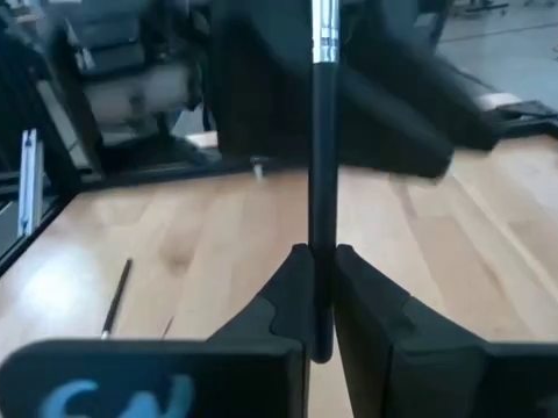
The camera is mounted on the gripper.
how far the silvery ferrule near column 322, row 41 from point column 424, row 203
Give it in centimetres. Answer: roughly 36.6 cm
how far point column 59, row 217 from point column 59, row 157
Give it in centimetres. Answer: roughly 8.6 cm
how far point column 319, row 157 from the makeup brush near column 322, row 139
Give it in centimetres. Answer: roughly 0.5 cm
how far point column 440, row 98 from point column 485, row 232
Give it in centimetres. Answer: roughly 28.8 cm
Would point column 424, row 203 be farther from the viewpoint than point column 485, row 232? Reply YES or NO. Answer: YES
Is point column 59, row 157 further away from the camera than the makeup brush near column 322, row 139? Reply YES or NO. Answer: YES
